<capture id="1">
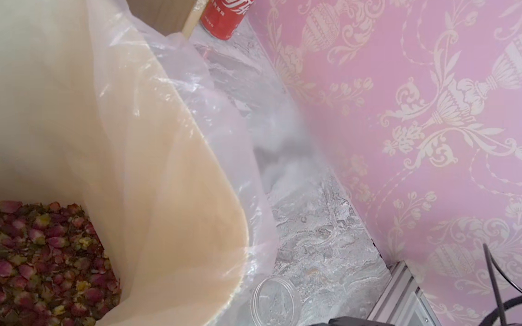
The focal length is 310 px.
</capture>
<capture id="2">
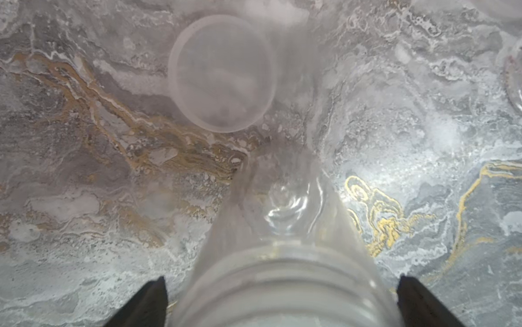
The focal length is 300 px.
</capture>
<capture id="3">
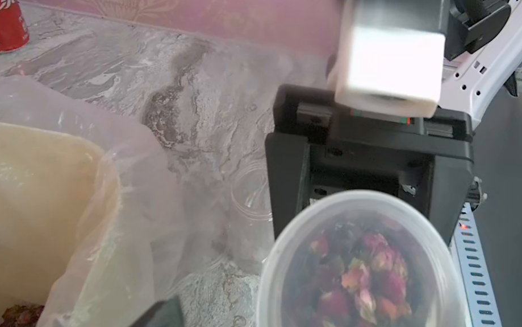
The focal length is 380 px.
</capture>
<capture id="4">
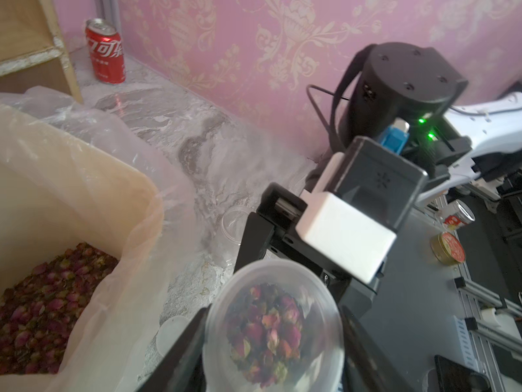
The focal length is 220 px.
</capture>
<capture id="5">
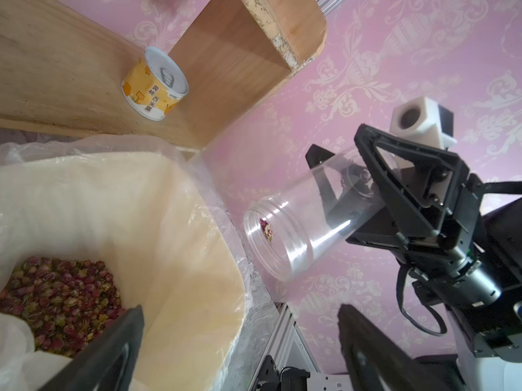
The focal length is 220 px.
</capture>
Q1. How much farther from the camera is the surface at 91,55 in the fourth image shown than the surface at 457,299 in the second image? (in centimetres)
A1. 33.8 centimetres

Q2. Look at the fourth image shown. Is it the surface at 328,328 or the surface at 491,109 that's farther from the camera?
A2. the surface at 491,109

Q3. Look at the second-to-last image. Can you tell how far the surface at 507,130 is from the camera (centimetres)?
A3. 24.0 centimetres

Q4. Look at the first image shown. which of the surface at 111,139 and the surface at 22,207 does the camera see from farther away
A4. the surface at 22,207

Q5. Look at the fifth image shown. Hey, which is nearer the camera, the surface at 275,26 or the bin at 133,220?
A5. the surface at 275,26

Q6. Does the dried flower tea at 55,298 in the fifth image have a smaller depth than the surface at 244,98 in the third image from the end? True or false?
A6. true

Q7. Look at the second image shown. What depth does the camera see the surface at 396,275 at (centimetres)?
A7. 18.0 centimetres

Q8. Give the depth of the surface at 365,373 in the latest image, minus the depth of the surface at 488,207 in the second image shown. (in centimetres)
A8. -8.1 centimetres

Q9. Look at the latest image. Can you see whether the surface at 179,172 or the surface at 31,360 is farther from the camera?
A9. the surface at 179,172

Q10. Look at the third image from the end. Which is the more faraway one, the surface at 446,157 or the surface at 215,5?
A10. the surface at 215,5

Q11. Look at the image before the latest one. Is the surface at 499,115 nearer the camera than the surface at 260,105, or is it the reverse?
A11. the surface at 499,115

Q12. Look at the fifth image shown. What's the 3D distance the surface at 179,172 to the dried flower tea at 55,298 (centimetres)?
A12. 23.8 centimetres

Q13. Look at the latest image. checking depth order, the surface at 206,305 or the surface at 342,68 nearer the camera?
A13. the surface at 206,305

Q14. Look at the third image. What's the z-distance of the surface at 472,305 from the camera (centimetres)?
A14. 46.7 centimetres

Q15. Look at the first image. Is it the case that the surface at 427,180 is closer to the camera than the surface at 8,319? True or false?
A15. false

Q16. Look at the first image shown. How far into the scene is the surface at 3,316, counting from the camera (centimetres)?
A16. 29.3 centimetres

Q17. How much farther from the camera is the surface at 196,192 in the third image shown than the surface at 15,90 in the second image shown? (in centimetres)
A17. 38.7 centimetres

